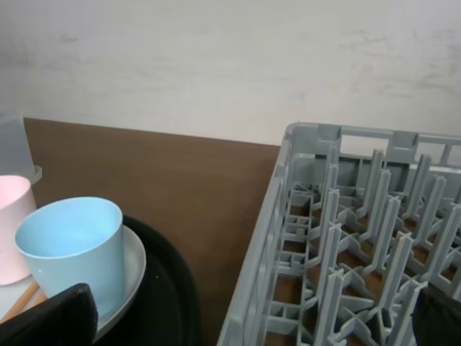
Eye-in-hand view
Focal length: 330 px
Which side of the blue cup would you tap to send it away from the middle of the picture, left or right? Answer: right
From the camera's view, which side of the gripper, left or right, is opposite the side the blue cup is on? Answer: right
